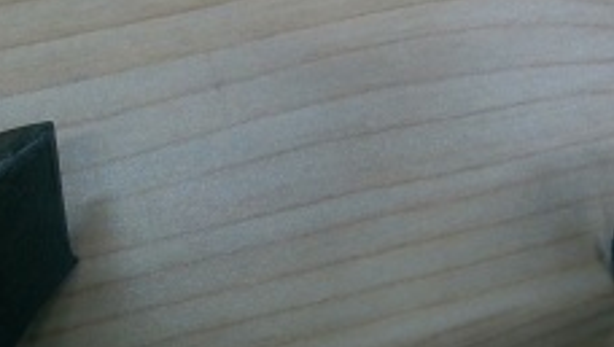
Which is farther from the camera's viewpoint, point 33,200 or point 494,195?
point 494,195

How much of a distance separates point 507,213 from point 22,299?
0.258ft

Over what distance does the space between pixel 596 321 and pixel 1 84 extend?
0.377ft

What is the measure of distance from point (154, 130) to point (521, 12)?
0.256ft

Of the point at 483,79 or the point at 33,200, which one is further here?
the point at 483,79

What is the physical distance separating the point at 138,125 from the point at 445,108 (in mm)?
58

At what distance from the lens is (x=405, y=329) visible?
0.319ft

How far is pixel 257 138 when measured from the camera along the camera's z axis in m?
0.11

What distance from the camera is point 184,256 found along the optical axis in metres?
0.10

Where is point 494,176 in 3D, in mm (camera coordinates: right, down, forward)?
(34, 0, 107)

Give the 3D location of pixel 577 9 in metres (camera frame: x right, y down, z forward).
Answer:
(0.056, -0.034, 0.122)

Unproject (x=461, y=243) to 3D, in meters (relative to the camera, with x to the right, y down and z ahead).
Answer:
(0.027, 0.012, 0.103)

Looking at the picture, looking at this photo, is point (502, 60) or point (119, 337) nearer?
point (119, 337)

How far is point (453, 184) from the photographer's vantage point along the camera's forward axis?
0.11m

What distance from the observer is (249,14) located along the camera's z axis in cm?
11.8

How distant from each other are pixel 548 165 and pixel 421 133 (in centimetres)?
2.4

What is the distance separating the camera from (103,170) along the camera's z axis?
10.5cm

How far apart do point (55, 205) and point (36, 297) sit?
1.3cm

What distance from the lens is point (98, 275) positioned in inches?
3.87

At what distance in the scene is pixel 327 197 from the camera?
0.344 feet

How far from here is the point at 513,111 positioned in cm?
11.2
